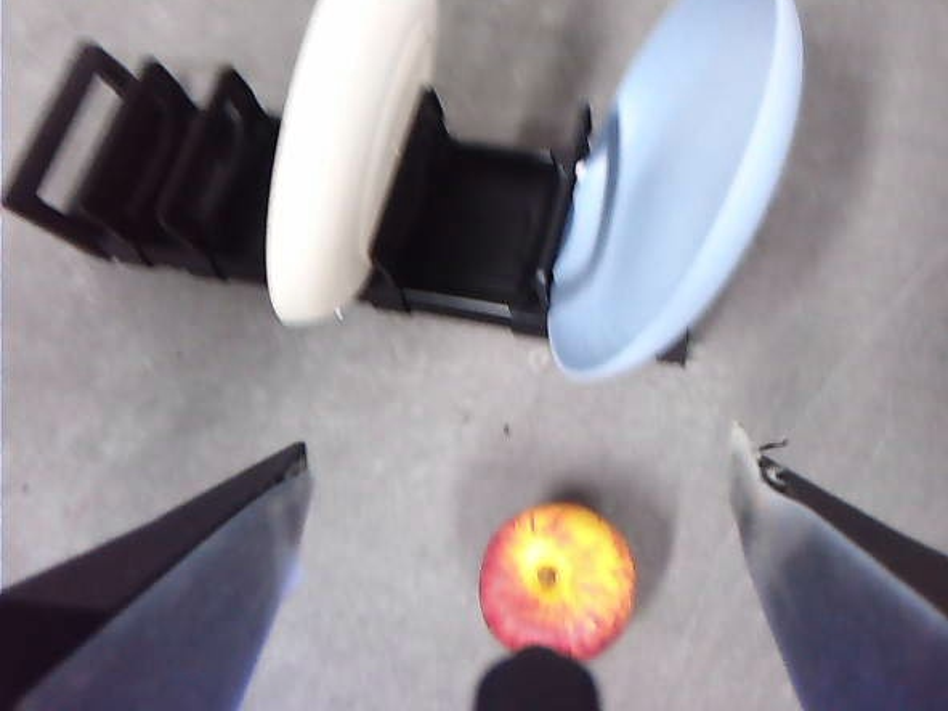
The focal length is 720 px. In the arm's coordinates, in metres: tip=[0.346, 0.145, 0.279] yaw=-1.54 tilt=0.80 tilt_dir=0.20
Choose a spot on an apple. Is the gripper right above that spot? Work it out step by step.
Apple: pixel (557, 578)
Spot straight below the gripper: (597, 564)
Gap right in the image ≈ -0.018 m
Gap up in the image ≈ -0.004 m
Image right, in the arm's axes = (cos(yaw), sin(yaw)) = (cos(-1.54), sin(-1.54)) = (0.031, -1.000)
Image up, in the arm's axes = (-sin(yaw), cos(yaw)) = (1.000, 0.031)
Move = gap right × image right + gap up × image up = -0.018 × (0.031, -1.000) + (-0.004) × (1.000, 0.031) = (-0.005, 0.018) m
Target = tip + move = (0.346, 0.145) + (-0.005, 0.018) = (0.341, 0.163) m
Distance to move = √((-0.005)² + 0.018²) = 0.019 m
Lined up (within 0.02 m)? 0.019 < 0.02, so yes
